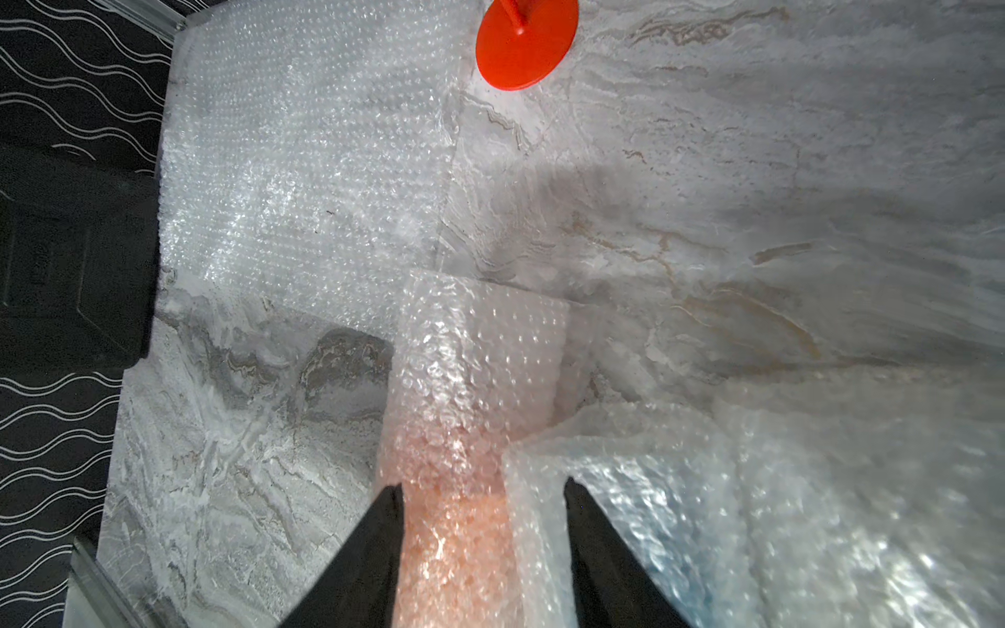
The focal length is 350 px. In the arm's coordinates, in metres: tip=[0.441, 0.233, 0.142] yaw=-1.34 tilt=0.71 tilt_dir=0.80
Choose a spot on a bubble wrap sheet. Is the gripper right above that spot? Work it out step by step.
Bubble wrap sheet: pixel (312, 108)
Spot straight below the gripper: (581, 424)
Error right in the picture ≈ -0.242 m
Error up in the picture ≈ 0.252 m
Picture right, in the arm's axes = (cos(yaw), sin(yaw)) = (cos(-1.34), sin(-1.34)) = (0.229, -0.973)
Picture up, in the arm's axes = (-sin(yaw), cos(yaw)) = (0.973, 0.229)
Move = error right * picture right + error up * picture up = -0.242 * (0.229, -0.973) + 0.252 * (0.973, 0.229) = (0.190, 0.293) m
New position = tip + move = (0.441, 0.233) + (0.190, 0.293) = (0.631, 0.526) m
Distance to move = sqrt(0.190^2 + 0.293^2) = 0.349 m
Lined up (within 0.02 m)? 0.349 >= 0.02, so no
